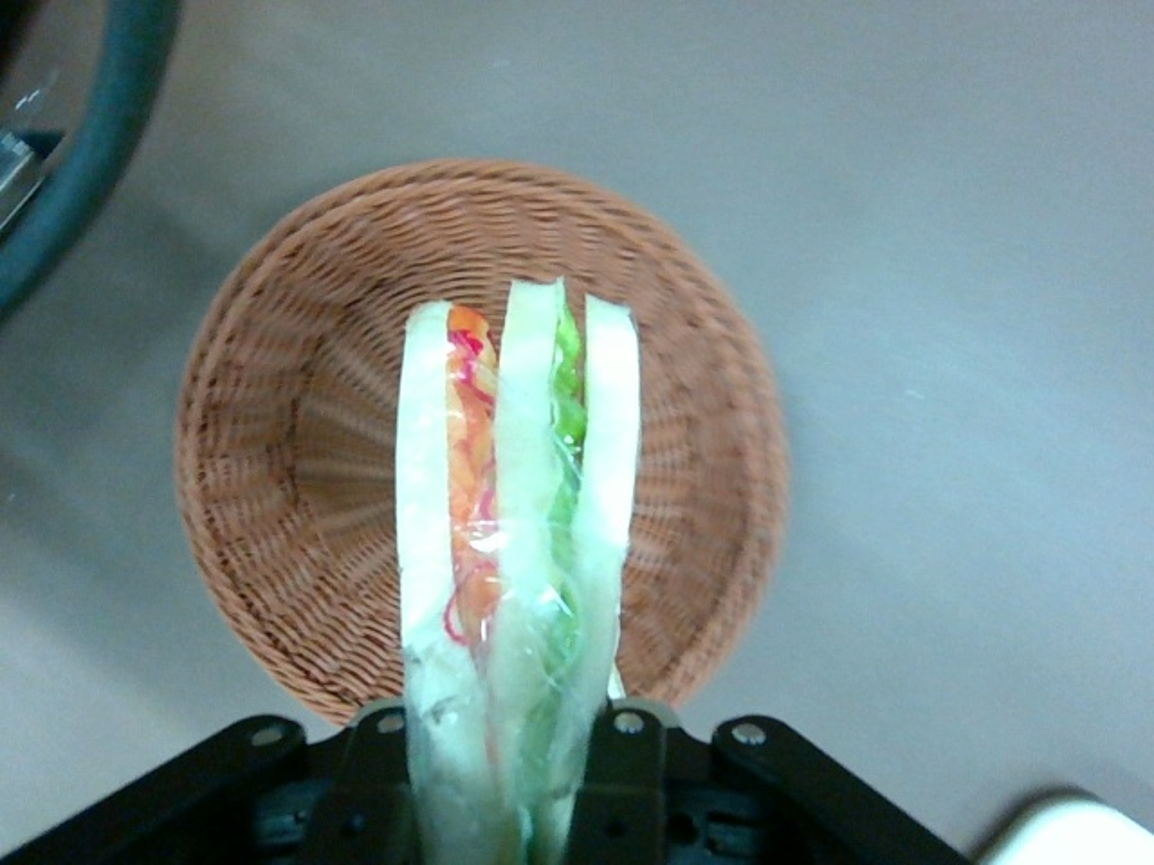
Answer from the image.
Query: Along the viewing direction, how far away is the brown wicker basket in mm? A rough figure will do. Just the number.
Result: 372
